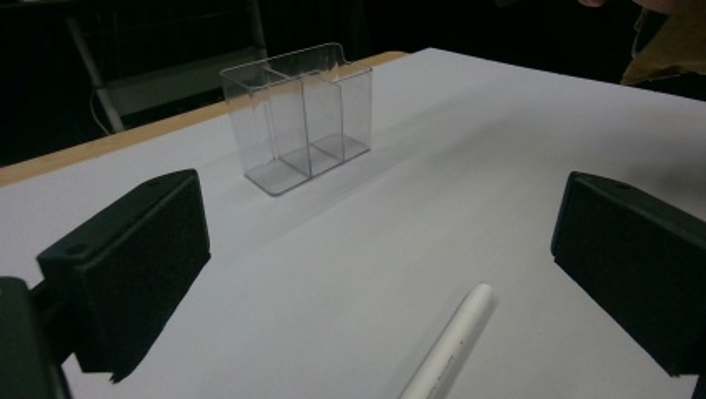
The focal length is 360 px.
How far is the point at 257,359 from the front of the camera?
20.4 cm

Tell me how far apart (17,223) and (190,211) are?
350 millimetres

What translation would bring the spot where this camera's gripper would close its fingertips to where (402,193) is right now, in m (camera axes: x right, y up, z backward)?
(0.035, 0.008, -0.218)

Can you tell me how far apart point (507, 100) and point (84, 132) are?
178.9cm

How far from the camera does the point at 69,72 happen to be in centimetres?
144.7

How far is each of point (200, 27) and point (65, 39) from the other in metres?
0.516

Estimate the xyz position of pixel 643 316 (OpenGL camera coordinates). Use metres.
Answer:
(0.051, -0.021, -0.063)

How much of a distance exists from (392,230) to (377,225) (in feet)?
0.044

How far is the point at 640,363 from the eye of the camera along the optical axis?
0.633 ft

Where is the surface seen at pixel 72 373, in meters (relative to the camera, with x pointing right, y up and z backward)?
(-0.158, -0.098, -0.202)

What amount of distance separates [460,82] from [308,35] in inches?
88.61

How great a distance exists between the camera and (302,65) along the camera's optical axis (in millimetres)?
353

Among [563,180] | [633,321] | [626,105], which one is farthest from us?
[626,105]

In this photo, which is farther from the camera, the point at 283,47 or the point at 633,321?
the point at 283,47

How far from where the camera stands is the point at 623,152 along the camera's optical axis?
0.372 metres

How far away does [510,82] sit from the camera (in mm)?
558

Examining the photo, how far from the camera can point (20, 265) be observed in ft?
0.896

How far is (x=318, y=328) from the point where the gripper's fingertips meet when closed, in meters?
0.136

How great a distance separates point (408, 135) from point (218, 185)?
8.54 inches

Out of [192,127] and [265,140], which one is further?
[192,127]

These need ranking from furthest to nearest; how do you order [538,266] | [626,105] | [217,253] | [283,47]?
[283,47], [626,105], [217,253], [538,266]

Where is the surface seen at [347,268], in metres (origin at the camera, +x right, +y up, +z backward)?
(-0.004, -0.049, -0.258)

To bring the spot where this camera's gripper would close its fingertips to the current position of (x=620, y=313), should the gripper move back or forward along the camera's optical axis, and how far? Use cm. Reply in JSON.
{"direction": "back", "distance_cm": 4.3}

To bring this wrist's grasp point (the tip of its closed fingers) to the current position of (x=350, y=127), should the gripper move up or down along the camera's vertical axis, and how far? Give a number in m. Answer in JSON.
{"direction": "up", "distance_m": 0.074}

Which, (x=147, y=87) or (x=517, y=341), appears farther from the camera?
(x=147, y=87)

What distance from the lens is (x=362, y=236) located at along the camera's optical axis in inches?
11.21

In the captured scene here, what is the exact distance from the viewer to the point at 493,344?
20.6 centimetres
